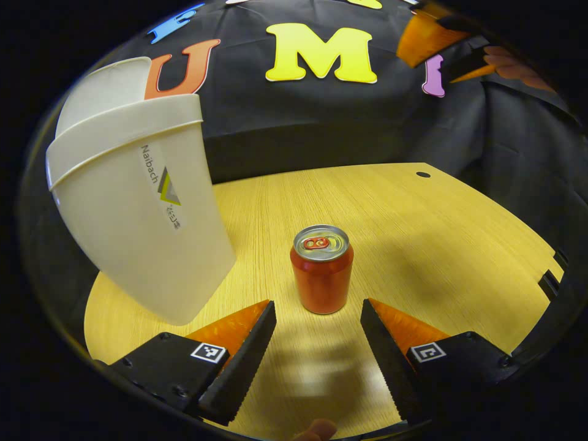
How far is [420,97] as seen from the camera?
44.4cm

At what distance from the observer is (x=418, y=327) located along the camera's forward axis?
0.268ft

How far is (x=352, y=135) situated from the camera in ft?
1.726

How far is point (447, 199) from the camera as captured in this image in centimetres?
39.7

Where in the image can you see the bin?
[140,214]

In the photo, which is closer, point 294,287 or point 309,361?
point 309,361

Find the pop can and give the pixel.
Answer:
(321, 269)

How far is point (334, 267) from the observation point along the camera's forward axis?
0.154 meters

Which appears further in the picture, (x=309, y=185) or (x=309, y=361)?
(x=309, y=185)

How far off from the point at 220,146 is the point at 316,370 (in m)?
0.570

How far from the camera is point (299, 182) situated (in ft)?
1.727

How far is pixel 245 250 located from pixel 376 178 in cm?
41.4

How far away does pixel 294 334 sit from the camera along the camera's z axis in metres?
0.185

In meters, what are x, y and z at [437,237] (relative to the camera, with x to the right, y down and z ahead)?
(0.253, 0.033, 0.280)

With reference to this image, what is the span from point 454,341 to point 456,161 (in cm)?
89.0

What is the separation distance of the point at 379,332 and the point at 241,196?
18.24 inches

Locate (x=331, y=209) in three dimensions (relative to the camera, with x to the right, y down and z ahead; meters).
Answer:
(0.077, -0.027, 0.397)

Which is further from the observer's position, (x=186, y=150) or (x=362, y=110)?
(x=362, y=110)

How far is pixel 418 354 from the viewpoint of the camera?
0.173ft
